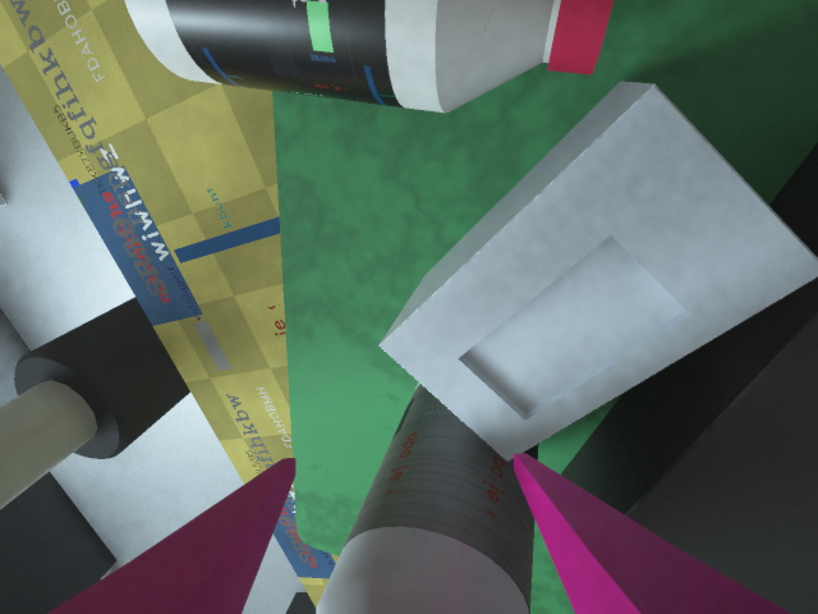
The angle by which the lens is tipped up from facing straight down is 31 degrees.
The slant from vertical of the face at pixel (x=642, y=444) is 0 degrees.
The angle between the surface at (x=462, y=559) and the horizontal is 90 degrees.
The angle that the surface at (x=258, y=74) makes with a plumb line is 35 degrees.
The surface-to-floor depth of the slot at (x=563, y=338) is 3 mm.
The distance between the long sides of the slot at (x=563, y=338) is 31 mm.
